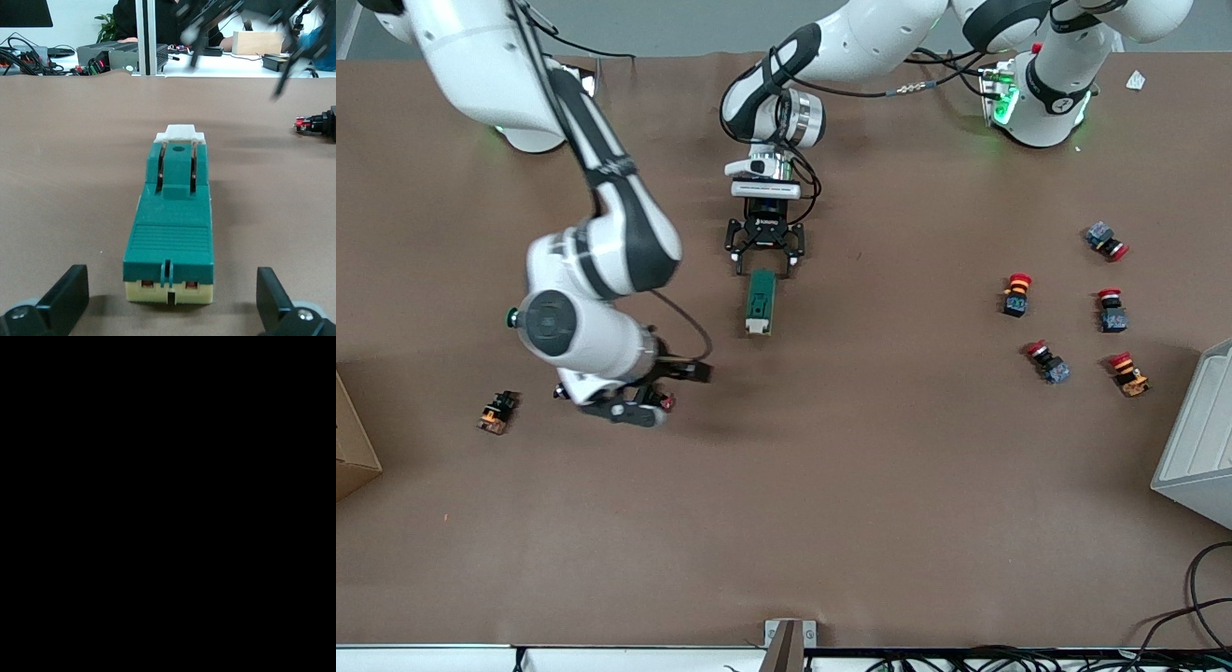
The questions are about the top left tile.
TCP correction for the switch at (170,223) = Left by 1 millimetre, up by 36 millimetres
camera depth of the switch at (170,223) = 156 millimetres
